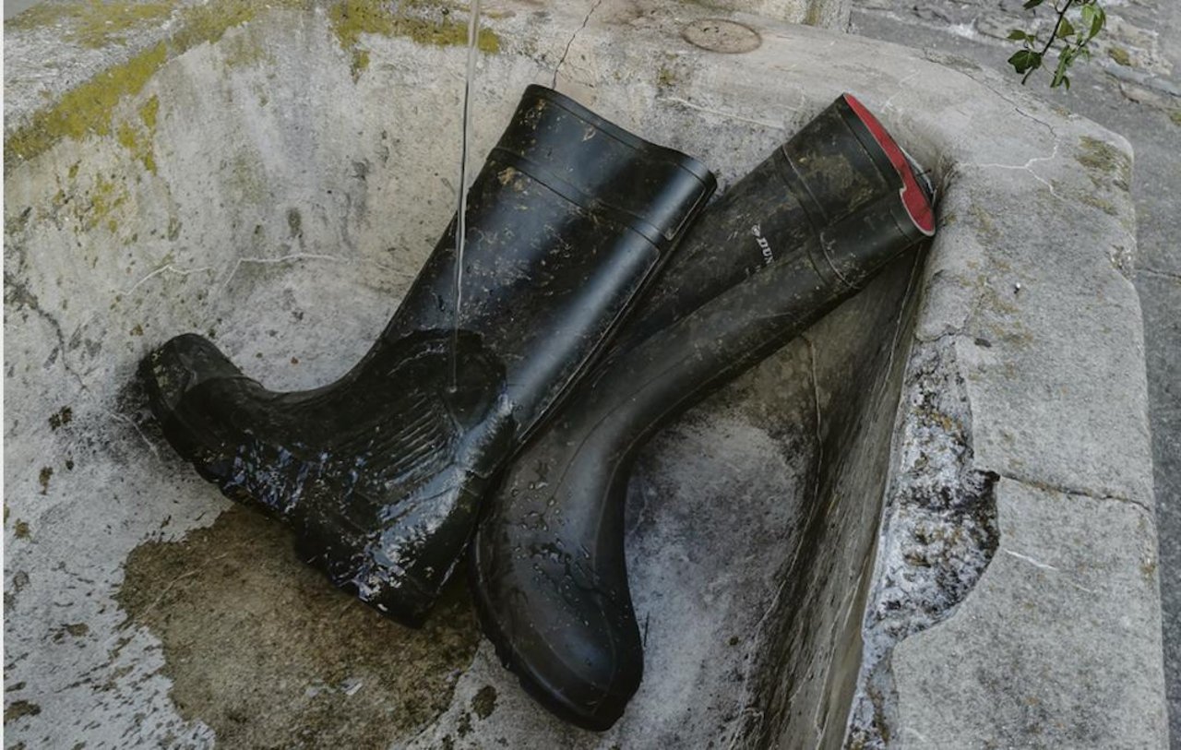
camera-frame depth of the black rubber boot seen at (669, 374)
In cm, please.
106.2cm

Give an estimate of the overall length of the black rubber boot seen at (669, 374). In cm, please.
43.0cm

